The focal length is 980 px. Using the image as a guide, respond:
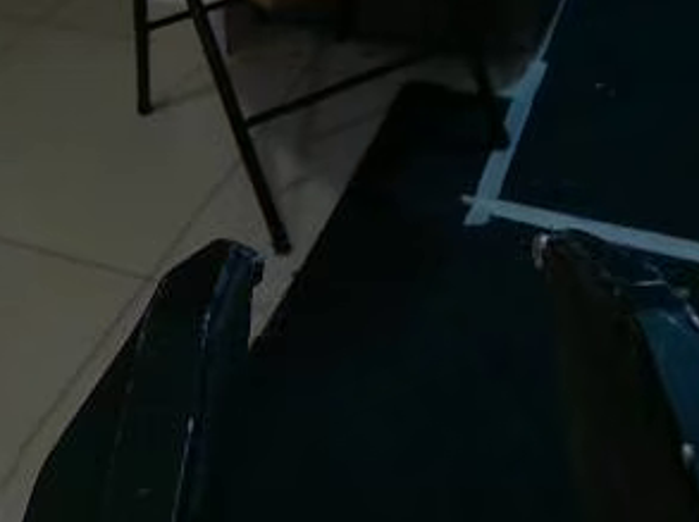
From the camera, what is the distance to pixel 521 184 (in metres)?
1.354

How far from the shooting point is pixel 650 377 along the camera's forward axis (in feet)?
0.257

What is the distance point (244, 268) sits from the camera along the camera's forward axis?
10.0 centimetres

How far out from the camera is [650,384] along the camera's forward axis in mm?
78

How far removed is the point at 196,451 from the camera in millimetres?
75

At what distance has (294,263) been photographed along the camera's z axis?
4.092 feet

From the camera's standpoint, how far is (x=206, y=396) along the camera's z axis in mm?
79

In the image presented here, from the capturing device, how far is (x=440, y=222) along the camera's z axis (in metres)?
1.293
